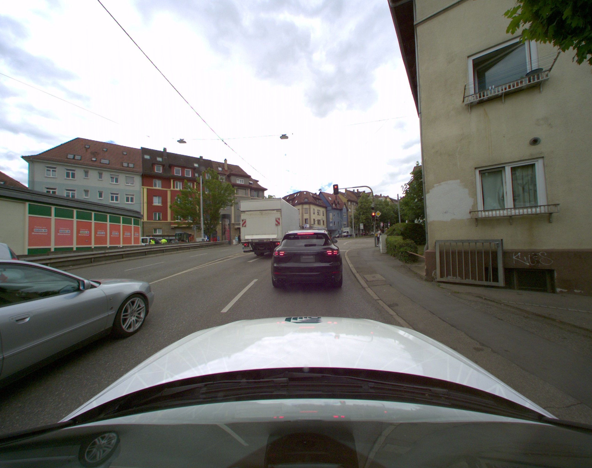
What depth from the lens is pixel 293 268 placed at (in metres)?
5.64

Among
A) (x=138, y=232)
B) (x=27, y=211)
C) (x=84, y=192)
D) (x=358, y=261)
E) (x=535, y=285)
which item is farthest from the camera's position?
(x=84, y=192)

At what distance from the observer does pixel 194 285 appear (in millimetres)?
6634

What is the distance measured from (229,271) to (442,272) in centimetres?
742

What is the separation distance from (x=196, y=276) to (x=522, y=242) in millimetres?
9632

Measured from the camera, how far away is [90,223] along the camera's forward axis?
14.3 m

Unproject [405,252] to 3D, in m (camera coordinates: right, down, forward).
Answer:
(4.08, 0.76, 8.59)

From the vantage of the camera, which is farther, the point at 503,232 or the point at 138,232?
the point at 138,232

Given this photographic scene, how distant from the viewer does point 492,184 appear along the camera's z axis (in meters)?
5.74

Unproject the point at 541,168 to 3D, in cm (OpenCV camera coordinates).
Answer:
(556, -145, 510)

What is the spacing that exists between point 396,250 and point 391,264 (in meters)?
1.20

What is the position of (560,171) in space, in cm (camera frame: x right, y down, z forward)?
(580, -134, 493)

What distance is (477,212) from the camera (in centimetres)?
574

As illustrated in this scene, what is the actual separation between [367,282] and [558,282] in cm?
405

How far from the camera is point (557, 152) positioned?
4.95 m

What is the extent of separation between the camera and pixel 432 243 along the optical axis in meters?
6.31

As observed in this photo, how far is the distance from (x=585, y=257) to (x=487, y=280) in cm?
171

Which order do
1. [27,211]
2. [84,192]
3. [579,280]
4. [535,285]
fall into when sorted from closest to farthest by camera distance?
[579,280] < [535,285] < [27,211] < [84,192]

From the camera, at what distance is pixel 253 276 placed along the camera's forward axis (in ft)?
25.5

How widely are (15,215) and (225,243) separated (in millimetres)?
22158

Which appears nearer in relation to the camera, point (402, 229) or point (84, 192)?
point (402, 229)

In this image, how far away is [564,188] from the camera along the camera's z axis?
4.89 m

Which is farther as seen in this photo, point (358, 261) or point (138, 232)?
point (138, 232)
